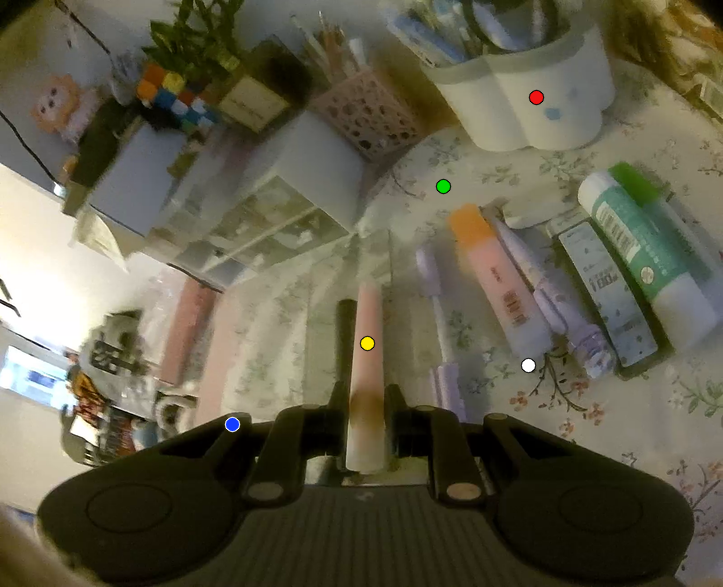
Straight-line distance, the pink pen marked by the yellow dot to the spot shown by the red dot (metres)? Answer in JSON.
{"value_m": 0.186}

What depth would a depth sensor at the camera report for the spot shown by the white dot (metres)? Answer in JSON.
{"value_m": 0.169}

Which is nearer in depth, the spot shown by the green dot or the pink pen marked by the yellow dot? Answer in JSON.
{"value": "pink pen marked by the yellow dot"}

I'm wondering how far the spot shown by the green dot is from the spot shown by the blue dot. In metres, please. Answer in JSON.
{"value_m": 0.245}

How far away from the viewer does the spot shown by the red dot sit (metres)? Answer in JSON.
{"value_m": 0.160}

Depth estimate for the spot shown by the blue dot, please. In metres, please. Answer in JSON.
{"value_m": 0.078}

